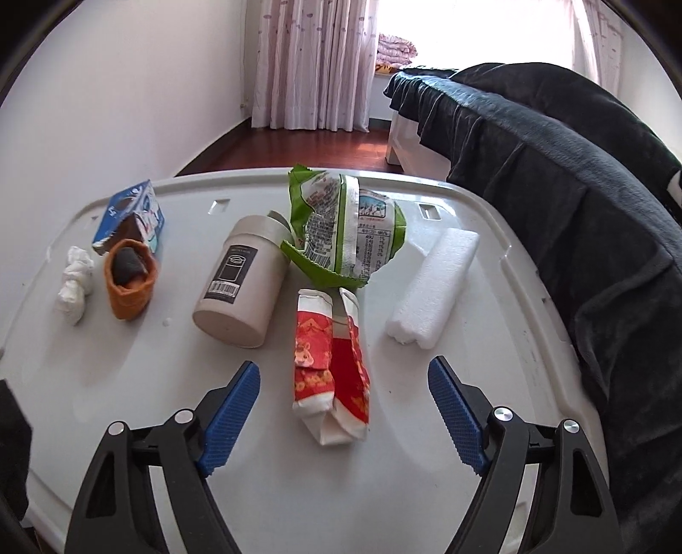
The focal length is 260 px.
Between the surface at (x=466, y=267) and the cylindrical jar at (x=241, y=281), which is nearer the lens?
The cylindrical jar at (x=241, y=281).
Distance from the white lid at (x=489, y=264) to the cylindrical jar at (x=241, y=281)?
21.0 cm.
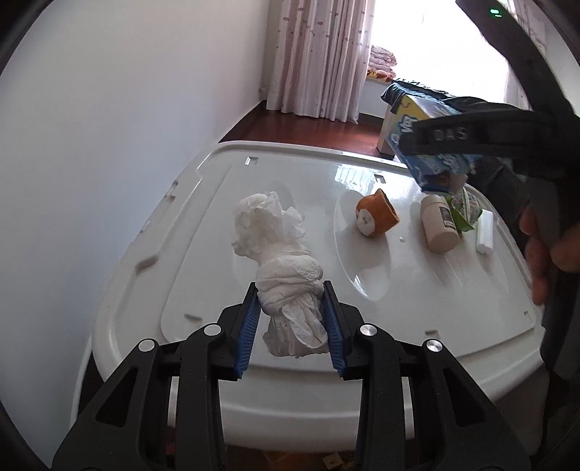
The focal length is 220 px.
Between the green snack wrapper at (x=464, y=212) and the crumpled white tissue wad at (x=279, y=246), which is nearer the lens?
The crumpled white tissue wad.
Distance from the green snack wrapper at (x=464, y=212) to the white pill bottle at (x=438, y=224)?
8.3 cm.
